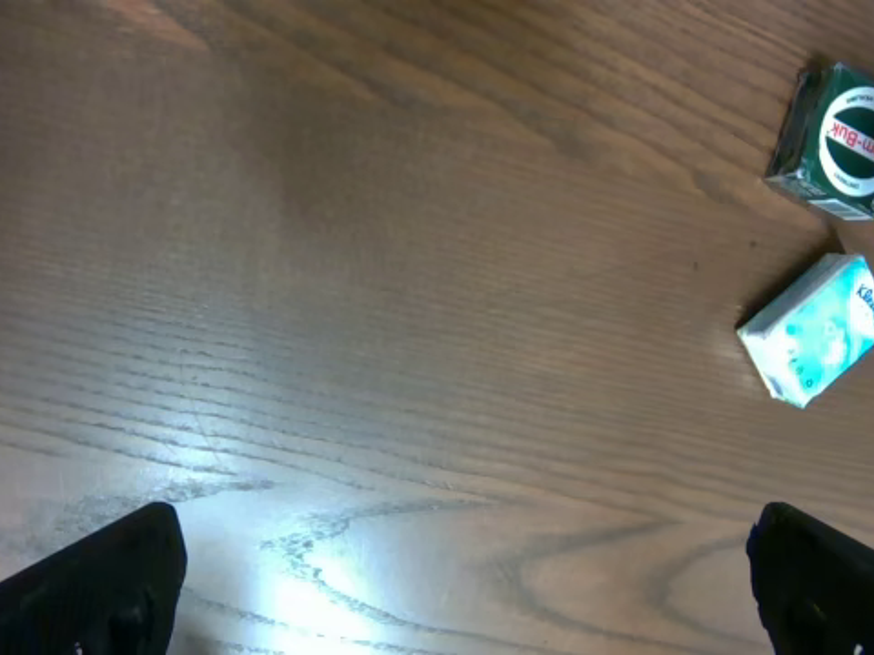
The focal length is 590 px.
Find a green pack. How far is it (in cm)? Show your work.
Pixel: (851, 124)
Edge pixels: (819, 206), (868, 78)
Apparent size = sqrt((868 - 819)^2 + (206 - 78)^2) = 137 px
Physical size: about 6.7 cm
Depth = focal length * physical size / apparent size = 590 * 6.7 / 137 = 28.9 cm
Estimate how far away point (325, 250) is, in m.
0.269
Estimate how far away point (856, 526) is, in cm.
38.3
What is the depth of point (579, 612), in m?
0.334
